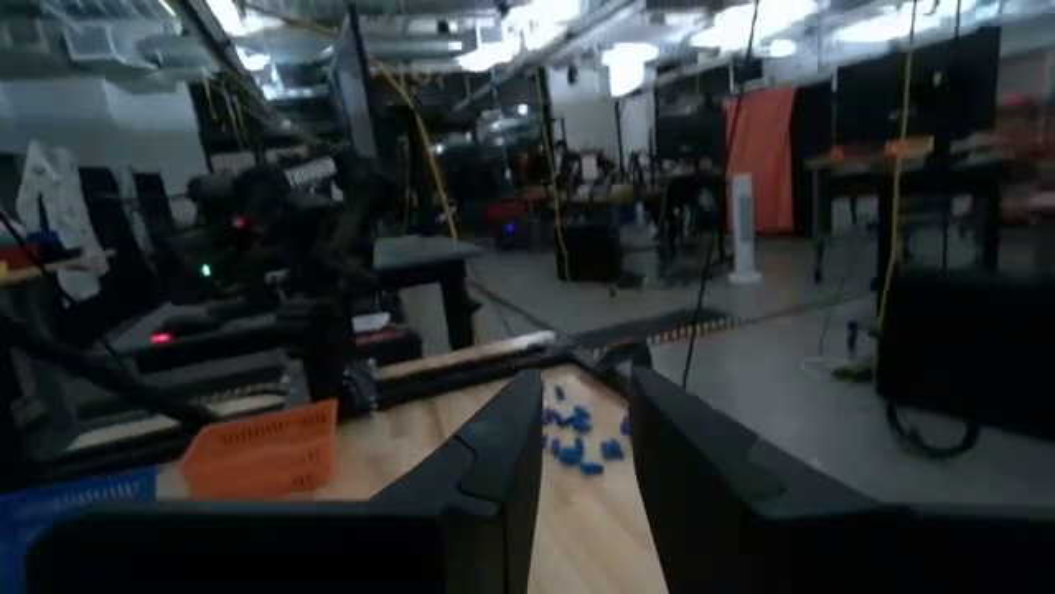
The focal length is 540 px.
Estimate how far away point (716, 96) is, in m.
5.157
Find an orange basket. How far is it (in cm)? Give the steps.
Position in the image: (261, 456)
Endpoints: (184, 474), (335, 441)
Size in pixels = √((335 − 184)² + (474 − 441)²) = 155 px
True size ≈ 15.0 cm
Depth = focal length × true size ÷ size in pixels = 540 × 15.0 ÷ 155 = 52.3 cm
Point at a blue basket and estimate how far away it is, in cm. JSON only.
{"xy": [35, 509], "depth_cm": 52.3}
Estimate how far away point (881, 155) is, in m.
2.615
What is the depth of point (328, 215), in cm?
63.4
